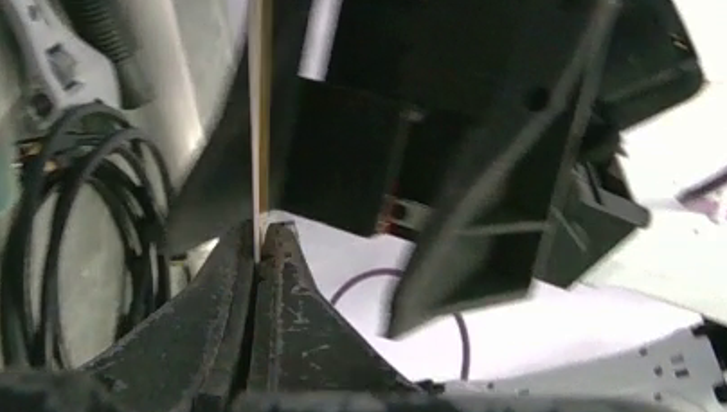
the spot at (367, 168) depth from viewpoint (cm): 27.3
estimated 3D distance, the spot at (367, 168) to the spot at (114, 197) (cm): 15.9
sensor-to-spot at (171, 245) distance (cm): 21.6
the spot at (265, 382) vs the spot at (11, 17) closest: spot at (265, 382)
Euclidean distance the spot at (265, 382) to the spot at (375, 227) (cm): 20.1
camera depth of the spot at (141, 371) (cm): 7.7
